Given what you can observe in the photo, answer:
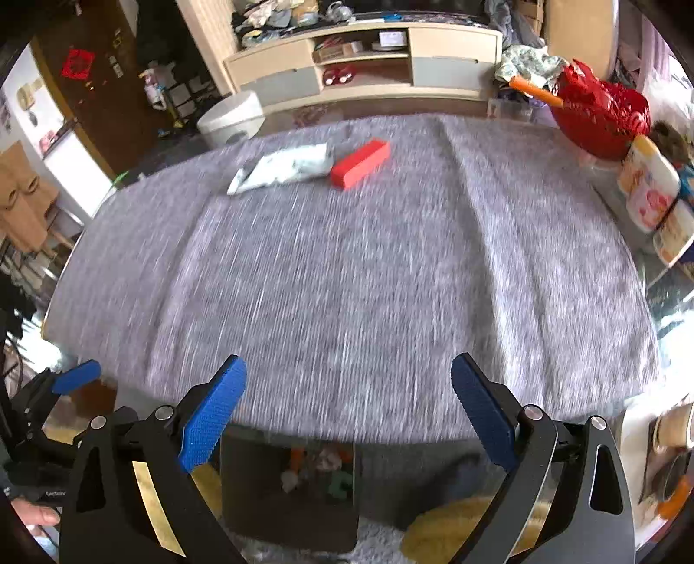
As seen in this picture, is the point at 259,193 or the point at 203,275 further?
the point at 259,193

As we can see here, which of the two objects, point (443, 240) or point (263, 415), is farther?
point (443, 240)

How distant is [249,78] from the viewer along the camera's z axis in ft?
3.569

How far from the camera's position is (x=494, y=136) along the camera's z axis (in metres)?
0.285

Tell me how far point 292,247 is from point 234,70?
152.6 cm

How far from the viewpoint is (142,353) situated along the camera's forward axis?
0.213 m

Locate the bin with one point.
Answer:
(289, 490)

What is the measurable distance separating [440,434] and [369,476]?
39.5 centimetres

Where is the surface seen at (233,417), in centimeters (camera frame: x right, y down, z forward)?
(-8.5, 9.9, 17.1)

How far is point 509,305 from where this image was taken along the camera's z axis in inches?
6.93

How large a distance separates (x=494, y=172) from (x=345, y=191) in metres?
0.172

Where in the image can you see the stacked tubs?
(651, 191)

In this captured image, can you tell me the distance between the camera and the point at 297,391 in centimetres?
17.6

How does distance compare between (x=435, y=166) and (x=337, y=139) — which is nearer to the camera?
(x=435, y=166)

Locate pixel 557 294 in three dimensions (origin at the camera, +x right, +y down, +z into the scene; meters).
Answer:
(0.175, 0.007, 0.171)

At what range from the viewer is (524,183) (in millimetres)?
236

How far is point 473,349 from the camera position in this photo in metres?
0.167

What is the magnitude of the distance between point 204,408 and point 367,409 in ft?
0.381

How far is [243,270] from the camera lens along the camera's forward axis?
0.239m
